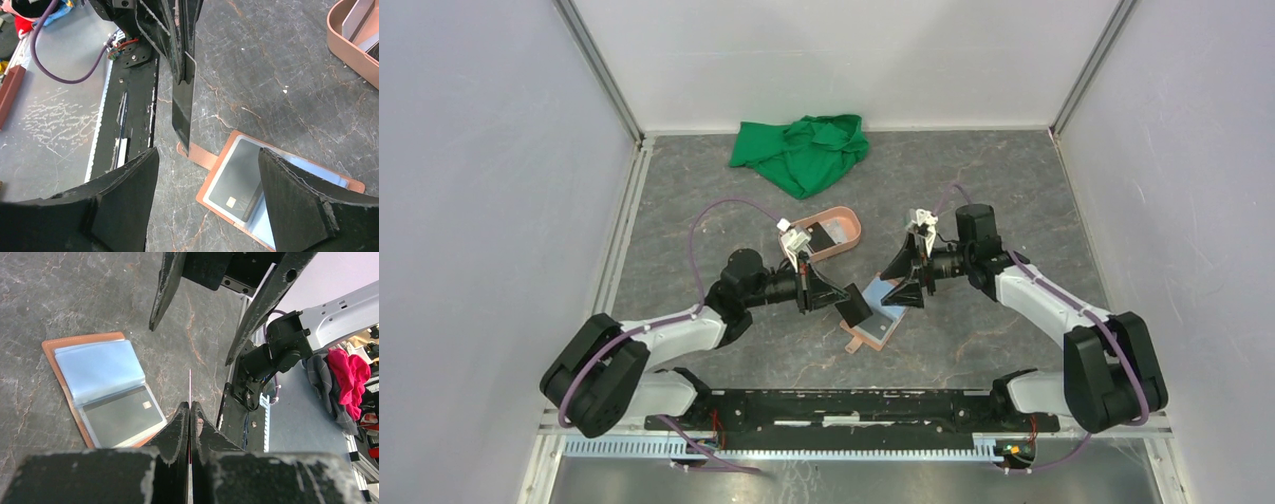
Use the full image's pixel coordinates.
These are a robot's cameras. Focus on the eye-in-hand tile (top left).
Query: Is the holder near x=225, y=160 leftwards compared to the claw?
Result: No.
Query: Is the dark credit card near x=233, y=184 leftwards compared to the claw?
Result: No.
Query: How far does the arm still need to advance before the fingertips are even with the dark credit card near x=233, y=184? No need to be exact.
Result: 0.04 m.
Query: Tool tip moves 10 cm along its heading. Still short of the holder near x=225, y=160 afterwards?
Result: No.
